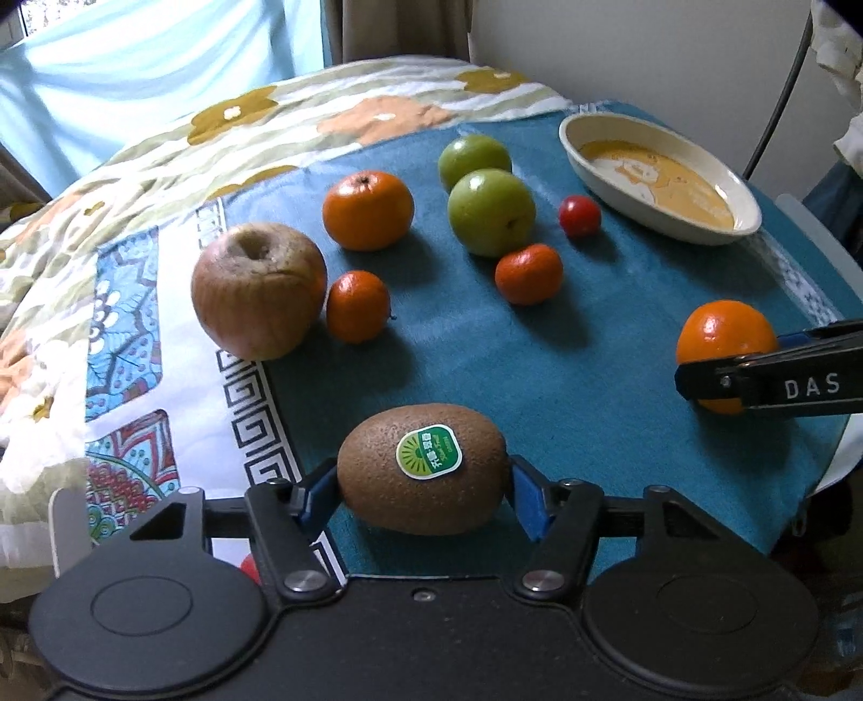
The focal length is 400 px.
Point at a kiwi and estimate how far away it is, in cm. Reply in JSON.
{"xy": [420, 468], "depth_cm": 12.6}
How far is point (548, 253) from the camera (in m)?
0.203
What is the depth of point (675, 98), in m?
0.660
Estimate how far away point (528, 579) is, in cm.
6.1
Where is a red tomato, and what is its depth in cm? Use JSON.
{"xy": [580, 215], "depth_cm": 23.7}
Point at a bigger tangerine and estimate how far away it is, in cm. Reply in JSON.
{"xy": [726, 327], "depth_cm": 15.4}
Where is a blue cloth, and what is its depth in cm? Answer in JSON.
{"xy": [573, 376], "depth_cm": 19.7}
